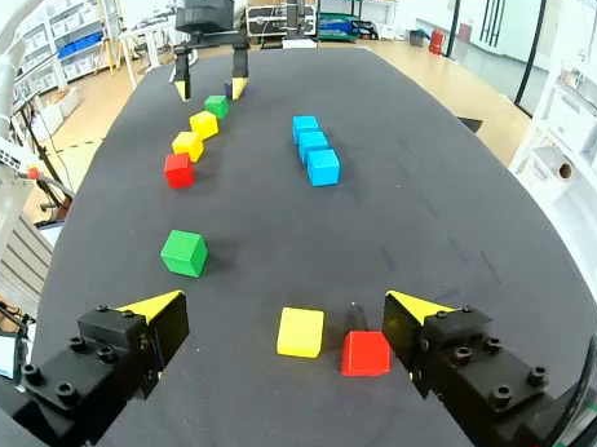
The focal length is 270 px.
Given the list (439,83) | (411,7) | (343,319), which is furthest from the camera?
(411,7)

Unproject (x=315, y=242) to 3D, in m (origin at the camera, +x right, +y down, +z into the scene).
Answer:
(0.017, 0.018, 0.267)

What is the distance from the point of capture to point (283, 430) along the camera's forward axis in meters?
0.158

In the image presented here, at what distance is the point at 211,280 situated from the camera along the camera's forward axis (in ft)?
0.777

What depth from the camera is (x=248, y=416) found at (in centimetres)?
16.4

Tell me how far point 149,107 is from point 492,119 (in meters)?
2.885

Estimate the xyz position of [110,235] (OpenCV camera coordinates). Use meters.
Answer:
(-0.216, 0.019, 0.261)

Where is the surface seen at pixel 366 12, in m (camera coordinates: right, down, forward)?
(1.138, -3.427, 3.384)

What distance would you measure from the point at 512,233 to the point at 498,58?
418.0cm

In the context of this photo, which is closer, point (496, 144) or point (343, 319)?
point (343, 319)

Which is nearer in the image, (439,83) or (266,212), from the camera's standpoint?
(266,212)

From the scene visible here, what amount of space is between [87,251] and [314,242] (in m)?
0.260

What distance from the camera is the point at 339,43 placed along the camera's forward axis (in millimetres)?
3296

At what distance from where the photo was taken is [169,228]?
27.4 centimetres

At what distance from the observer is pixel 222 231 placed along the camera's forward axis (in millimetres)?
272

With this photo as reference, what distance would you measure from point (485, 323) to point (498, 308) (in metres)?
0.217

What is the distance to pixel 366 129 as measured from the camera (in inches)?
15.75

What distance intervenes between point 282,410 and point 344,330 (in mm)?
83

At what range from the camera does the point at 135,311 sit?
76mm

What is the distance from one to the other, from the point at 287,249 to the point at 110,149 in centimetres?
35.6

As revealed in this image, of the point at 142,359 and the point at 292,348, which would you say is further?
the point at 292,348

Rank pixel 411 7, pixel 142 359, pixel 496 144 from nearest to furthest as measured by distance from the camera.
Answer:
pixel 142 359
pixel 496 144
pixel 411 7

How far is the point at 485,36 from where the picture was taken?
8.636ft
